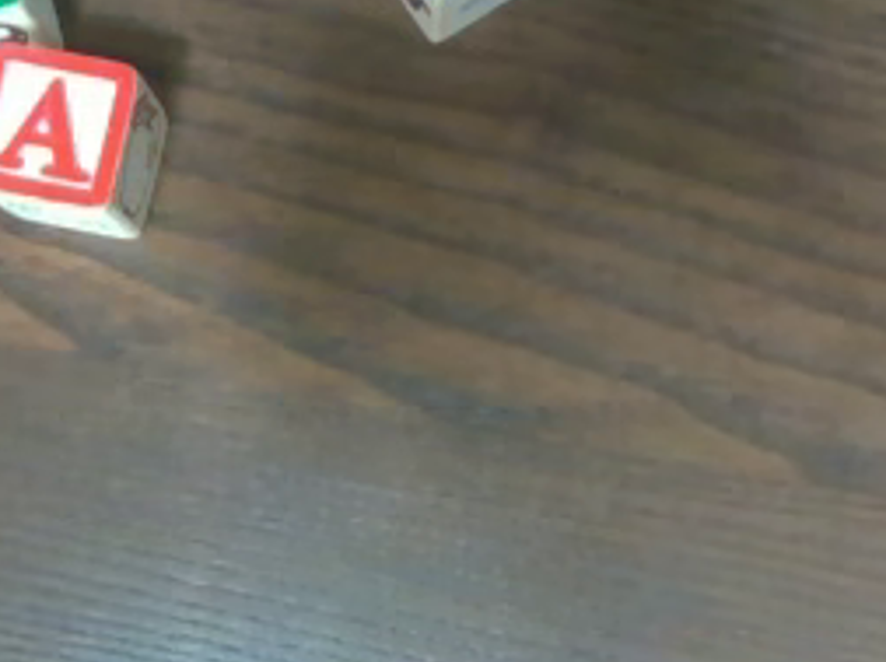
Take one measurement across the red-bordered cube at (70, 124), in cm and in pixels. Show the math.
Physical size ≈ 3.3 cm
Opposite edges: (49, 221), (86, 57)
Size in the image = √((86 - 49)² + (221 - 57)²) = 168 px
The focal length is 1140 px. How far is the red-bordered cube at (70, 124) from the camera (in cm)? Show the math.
Distance from the camera = focal length × physical size / size in the image = 1140 × 3.3 / 168 = 22.4 cm
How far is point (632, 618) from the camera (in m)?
0.24
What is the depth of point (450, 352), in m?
0.25
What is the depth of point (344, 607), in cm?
24.5
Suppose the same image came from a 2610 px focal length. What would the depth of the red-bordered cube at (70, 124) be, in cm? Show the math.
Distance from the camera = focal length × physical size / size in the image = 2610 × 3.3 / 168 = 51.3 cm
